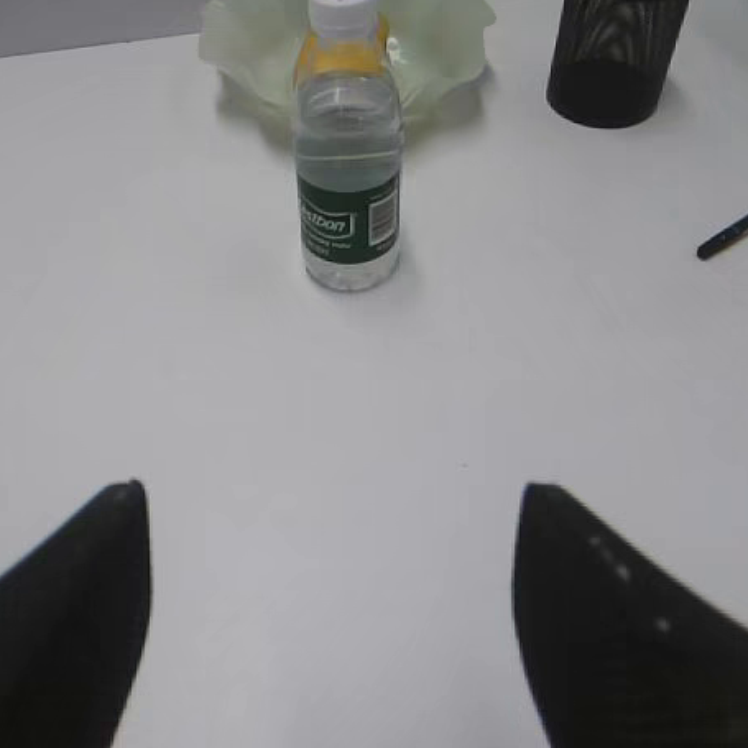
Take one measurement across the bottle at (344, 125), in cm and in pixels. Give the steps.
Real size: about 5.6 cm
Edges: (293, 125), (403, 125)
Size in pixels = 403 - 293 = 110 px
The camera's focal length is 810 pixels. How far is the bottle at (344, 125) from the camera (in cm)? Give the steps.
Distance from the camera = focal length * real size / size in pixels = 810 * 5.6 / 110 = 41.2 cm
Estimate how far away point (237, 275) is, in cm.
49.5
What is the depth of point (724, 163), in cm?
54.2
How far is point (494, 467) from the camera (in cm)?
39.9
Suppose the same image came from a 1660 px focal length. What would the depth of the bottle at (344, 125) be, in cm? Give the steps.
Distance from the camera = focal length * real size / size in pixels = 1660 * 5.6 / 110 = 84.5 cm
